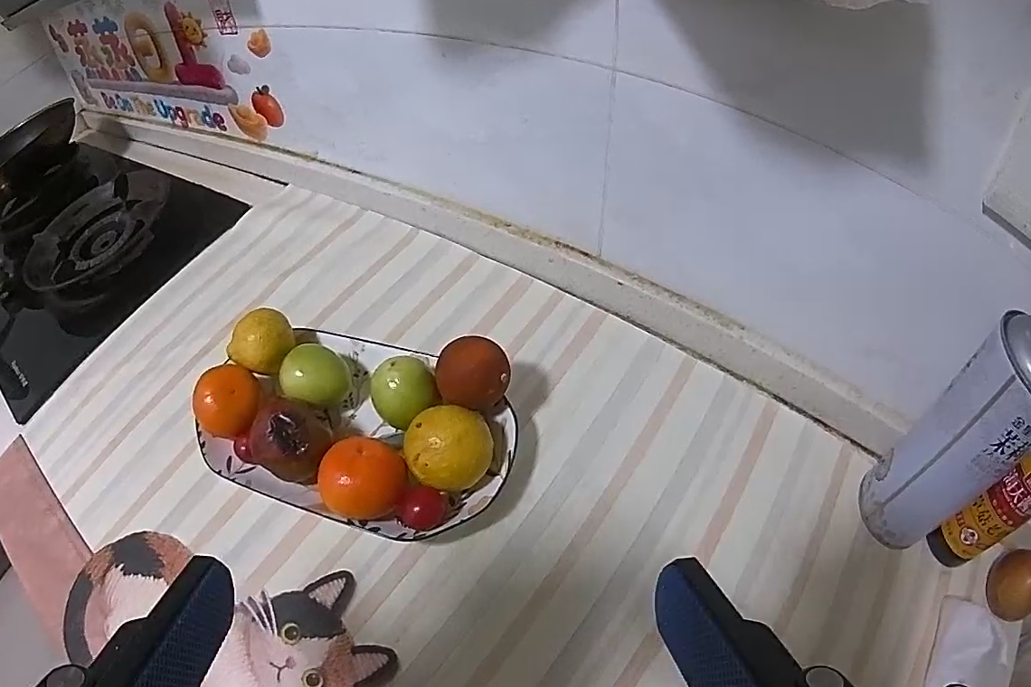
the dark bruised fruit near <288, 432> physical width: 0.057 metres
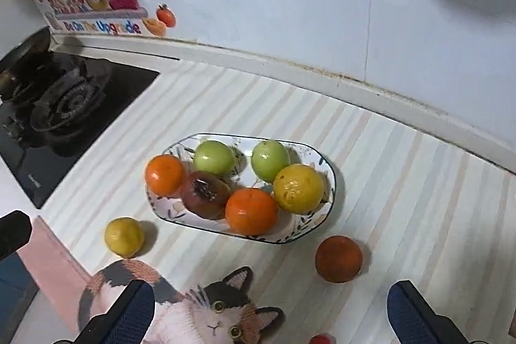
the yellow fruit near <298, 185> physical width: 0.062 metres
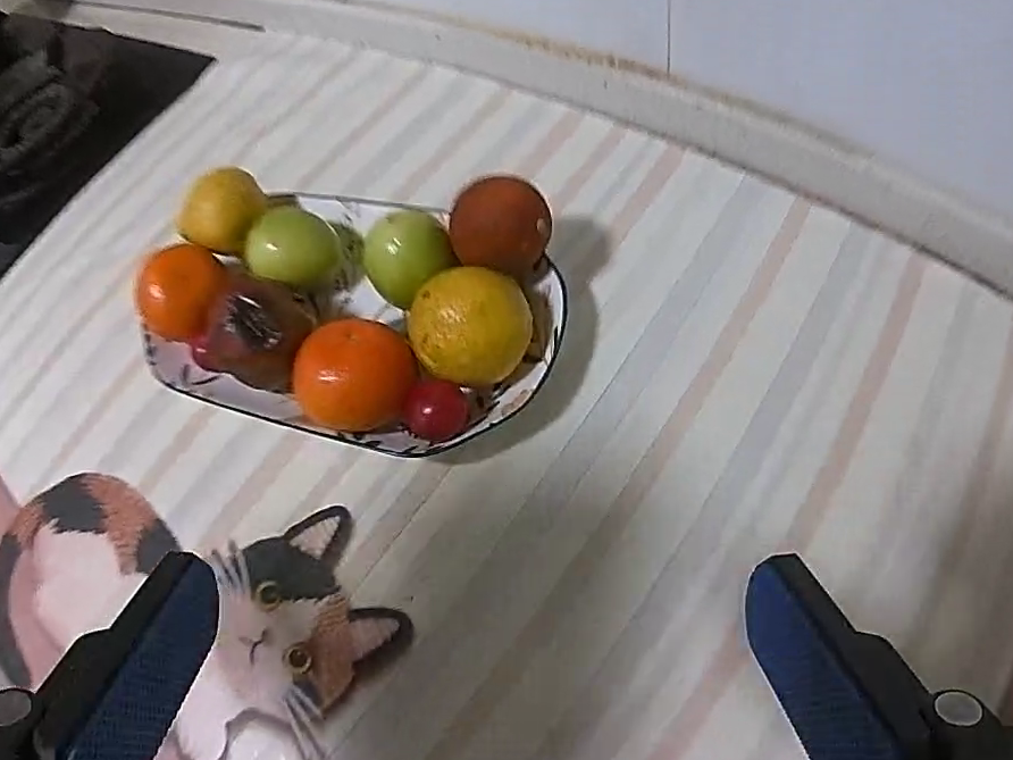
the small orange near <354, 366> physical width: 0.060 metres
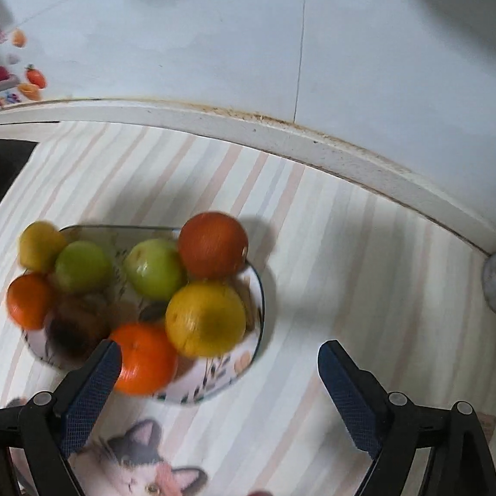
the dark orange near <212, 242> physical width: 0.053 metres
